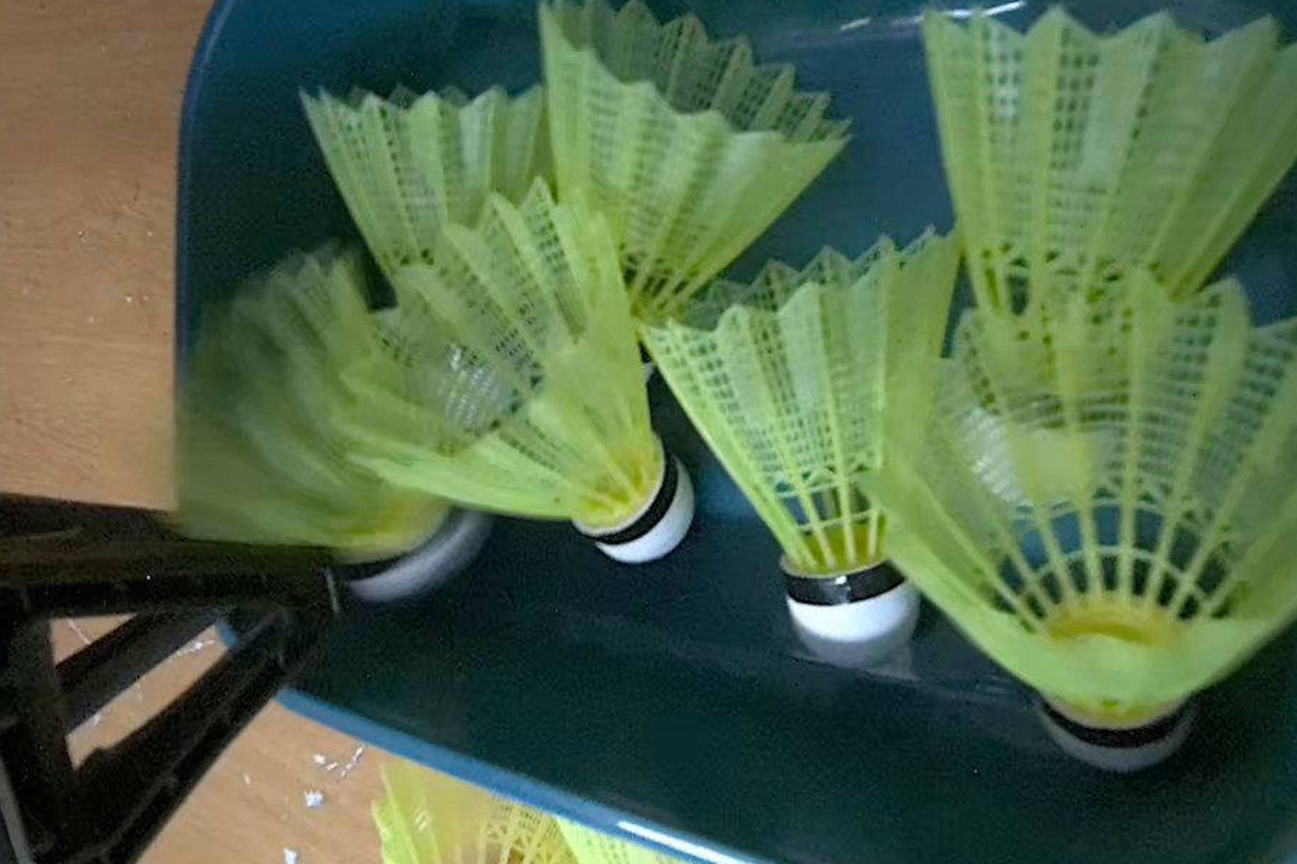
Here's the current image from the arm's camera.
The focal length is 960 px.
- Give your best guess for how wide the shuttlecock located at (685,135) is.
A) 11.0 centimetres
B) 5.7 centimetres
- B) 5.7 centimetres
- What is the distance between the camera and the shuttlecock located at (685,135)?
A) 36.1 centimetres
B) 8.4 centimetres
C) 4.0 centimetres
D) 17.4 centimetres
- D) 17.4 centimetres
